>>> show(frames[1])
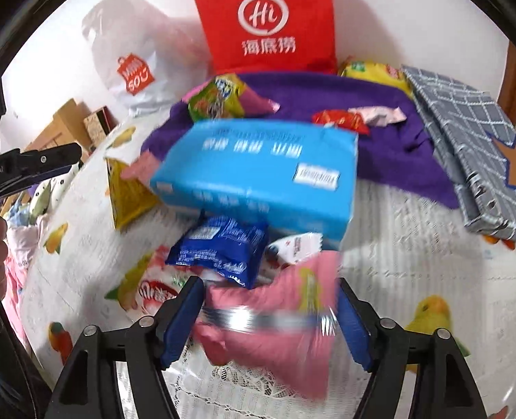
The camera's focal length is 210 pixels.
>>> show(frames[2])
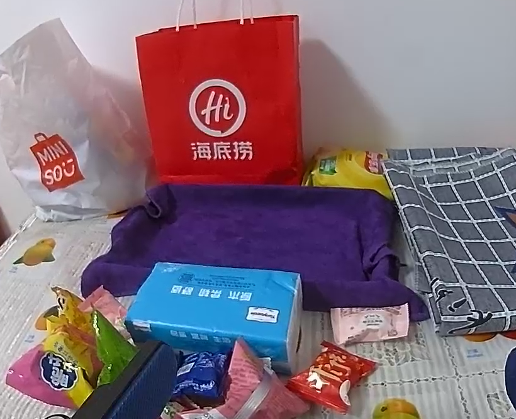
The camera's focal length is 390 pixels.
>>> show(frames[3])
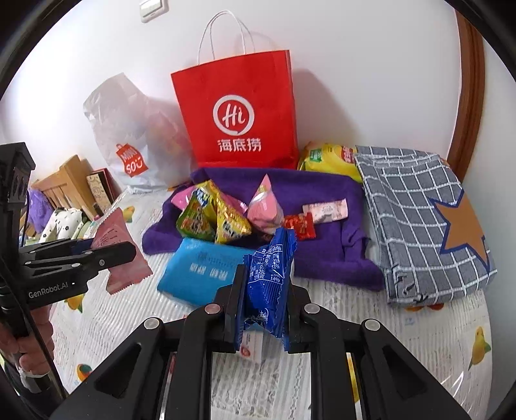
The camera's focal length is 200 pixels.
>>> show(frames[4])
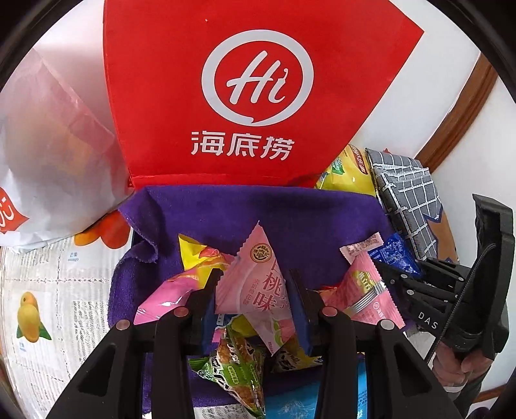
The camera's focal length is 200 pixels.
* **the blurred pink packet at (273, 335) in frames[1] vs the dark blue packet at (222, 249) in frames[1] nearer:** The blurred pink packet
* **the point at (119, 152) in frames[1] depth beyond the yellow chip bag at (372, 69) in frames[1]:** 0.048 m
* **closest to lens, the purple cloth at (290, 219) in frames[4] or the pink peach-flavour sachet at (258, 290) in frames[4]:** The pink peach-flavour sachet
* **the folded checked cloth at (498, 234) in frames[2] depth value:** 0.430 m
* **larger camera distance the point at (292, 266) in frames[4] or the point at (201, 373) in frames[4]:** The point at (292, 266) in frames[4]
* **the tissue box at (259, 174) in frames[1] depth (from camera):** 0.133 m
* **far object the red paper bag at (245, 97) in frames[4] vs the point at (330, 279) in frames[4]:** The point at (330, 279) in frames[4]
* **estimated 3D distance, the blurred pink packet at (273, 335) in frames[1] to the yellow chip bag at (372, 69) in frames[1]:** 0.415 m
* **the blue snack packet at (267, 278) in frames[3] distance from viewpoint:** 0.088 m
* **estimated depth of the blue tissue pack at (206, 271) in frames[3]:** 0.218 m
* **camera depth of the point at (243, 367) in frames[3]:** 0.185 m
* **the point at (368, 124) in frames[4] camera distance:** 0.311 m
